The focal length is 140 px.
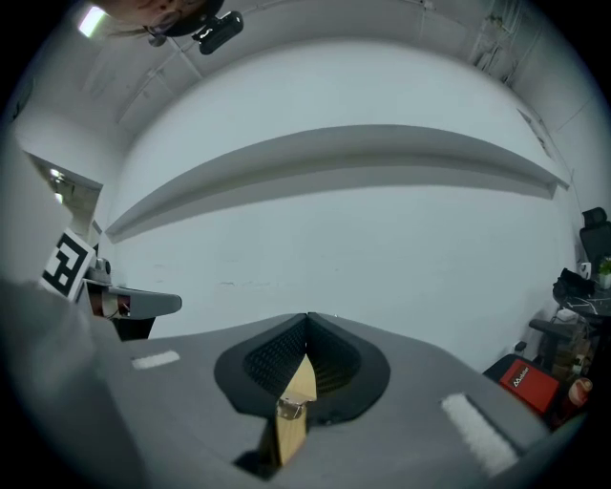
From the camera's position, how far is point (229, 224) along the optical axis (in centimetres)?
59.7

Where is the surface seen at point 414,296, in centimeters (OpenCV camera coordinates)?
(37.9, 19.0, 42.0)

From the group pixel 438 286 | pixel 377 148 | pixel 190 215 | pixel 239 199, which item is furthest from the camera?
pixel 190 215

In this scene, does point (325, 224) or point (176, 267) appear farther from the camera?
point (176, 267)

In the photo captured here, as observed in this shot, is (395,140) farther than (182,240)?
No

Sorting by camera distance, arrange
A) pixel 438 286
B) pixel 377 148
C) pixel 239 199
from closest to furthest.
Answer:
pixel 438 286 → pixel 377 148 → pixel 239 199

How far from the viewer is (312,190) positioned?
54.7cm

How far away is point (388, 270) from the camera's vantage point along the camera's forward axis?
1.488 feet

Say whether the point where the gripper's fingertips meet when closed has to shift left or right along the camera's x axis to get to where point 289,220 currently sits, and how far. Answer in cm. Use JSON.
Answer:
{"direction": "left", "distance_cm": 5.8}

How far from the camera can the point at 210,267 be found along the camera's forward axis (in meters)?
0.588

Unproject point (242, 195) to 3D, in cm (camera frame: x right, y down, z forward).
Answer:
(-28.7, -21.2, 60.6)

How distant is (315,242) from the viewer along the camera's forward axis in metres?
0.516

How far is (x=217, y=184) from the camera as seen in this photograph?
0.646m

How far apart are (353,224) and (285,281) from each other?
318 millimetres

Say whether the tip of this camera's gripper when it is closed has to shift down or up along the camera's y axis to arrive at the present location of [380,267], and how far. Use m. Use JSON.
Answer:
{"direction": "down", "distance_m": 0.035}

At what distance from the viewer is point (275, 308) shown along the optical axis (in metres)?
0.506

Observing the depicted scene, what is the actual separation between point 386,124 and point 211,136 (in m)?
0.737

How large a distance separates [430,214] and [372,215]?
0.236 meters

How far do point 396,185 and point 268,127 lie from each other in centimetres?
53.3

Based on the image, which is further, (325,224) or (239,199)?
(239,199)

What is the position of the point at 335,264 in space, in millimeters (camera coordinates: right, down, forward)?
(100, 75, 491)

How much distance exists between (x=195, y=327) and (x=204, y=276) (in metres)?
0.285

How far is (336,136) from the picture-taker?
432 mm

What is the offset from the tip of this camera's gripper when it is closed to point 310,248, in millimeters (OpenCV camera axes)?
(22, -30, 409)

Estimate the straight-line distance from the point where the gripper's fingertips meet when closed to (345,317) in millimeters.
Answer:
429

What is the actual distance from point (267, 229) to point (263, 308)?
1.012 feet

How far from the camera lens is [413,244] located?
1.471ft
